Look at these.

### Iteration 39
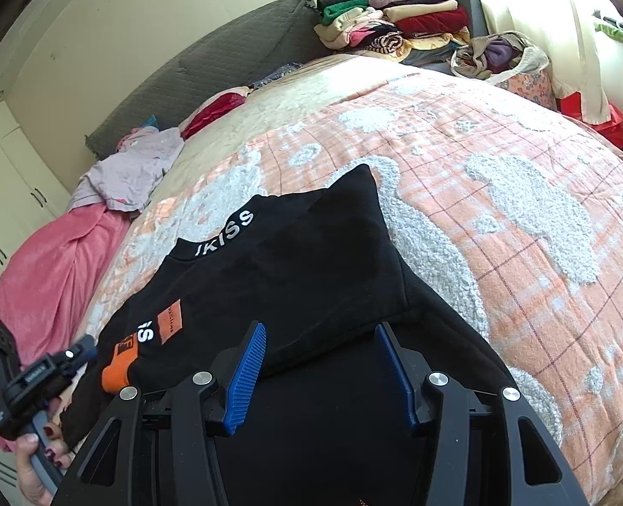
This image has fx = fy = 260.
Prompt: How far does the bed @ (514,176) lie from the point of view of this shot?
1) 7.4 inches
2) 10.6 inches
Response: 1)

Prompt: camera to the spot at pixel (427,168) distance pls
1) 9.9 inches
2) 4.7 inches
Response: 1)

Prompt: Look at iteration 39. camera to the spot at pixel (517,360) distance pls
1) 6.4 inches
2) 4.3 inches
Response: 2)


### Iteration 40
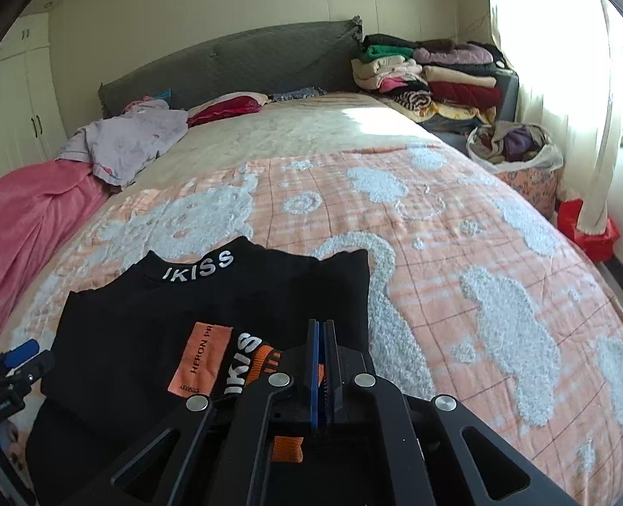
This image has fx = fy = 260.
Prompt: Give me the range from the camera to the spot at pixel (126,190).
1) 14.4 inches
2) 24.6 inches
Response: 2)

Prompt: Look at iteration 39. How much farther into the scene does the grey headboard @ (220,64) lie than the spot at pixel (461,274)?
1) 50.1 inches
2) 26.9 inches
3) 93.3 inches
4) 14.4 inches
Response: 1)

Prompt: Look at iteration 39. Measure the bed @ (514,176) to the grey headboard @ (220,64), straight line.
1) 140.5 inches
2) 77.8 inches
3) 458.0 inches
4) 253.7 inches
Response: 2)

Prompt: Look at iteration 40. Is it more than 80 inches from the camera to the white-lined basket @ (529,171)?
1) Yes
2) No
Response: 2)

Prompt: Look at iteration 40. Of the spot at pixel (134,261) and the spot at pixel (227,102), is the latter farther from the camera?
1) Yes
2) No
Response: 1)

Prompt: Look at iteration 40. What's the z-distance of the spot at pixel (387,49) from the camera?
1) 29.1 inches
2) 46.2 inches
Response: 2)

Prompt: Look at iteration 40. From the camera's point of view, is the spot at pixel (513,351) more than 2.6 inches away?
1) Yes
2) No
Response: 1)

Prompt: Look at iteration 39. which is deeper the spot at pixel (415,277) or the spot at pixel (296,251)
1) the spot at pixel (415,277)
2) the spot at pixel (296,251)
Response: 2)

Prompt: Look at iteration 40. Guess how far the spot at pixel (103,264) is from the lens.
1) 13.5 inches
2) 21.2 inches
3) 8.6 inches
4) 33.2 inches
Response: 1)

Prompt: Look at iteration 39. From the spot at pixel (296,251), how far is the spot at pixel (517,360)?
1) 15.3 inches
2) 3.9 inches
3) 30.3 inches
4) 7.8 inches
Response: 4)

